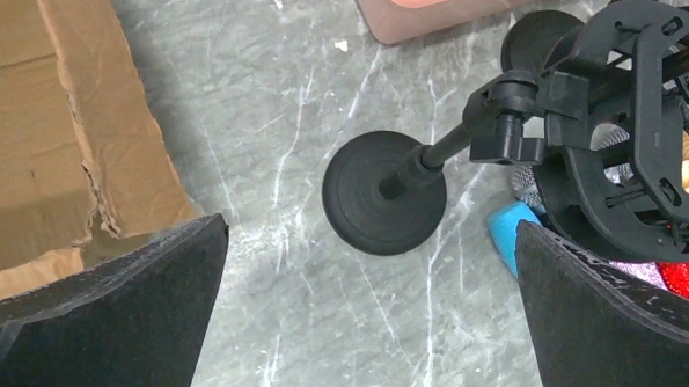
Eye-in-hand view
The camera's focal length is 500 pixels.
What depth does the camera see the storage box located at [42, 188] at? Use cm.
39.2 centimeters
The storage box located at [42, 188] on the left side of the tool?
yes
